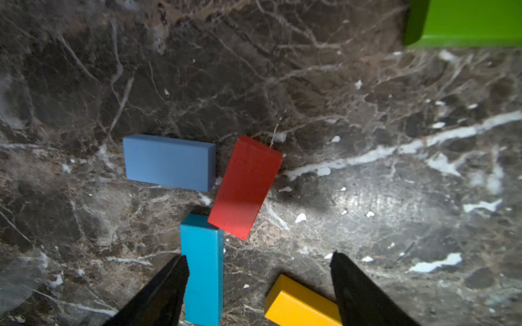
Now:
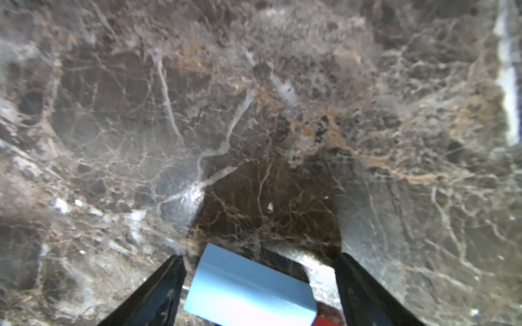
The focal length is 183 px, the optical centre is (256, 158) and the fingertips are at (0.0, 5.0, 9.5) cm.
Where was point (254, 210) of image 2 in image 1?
[158, 101]
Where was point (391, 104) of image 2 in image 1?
out of view
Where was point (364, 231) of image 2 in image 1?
[233, 69]
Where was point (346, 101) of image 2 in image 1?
out of view
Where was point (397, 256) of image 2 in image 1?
[267, 73]
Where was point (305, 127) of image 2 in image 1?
[153, 20]
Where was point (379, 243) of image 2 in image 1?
[248, 71]
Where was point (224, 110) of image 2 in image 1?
[106, 43]
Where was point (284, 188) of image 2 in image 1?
[166, 72]
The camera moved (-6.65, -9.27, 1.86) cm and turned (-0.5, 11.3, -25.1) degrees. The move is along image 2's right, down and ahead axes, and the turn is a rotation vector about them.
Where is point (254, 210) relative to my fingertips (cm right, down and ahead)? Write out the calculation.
Same point in image 1: (158, 101)
Lens distortion: small
With the camera's turn undone = (158, 101) rotated by (0.5, -11.3, 25.1) degrees = (147, 43)
Disparity in y = 43 - 210 = -167 px
Pixels from centre = 43 - 158 = -115 px
Depth = (focal length · move down - pixels from centre · move ahead) / disparity = (183 · (-9.27) - (-115) · 1.86) / (-167) = (-1696.41 - (-213.9)) / (-167) = -1482.51 / (-167) = 8.9 cm
Right of the camera = (x - centre x) · depth / focal length = (254 - 256) · 8.9 / 183 = -0.1 cm
Down from the camera = (y - centre y) · depth / focal length = (210 - 158) · 8.9 / 183 = 2.5 cm
From the fingertips = (right, down, depth) - fingertips = (-0.1, 2.5, 8.9) - (0.0, 5.0, 9.5) = (-0.1, -2.5, -0.6) cm
Between the fingers? no
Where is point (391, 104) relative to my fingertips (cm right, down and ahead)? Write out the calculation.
Same point in image 1: out of view, so can't triangulate
Estimated depth ≈ 7.8 cm
Right of the camera ≈ 5.8 cm
Down from the camera ≈ -2.1 cm
From the fingertips = (right, down, depth) - fingertips = (5.8, -2.1, 7.8) - (0.0, 5.0, 9.5) = (5.8, -7.1, -1.7) cm
Between the fingers? no
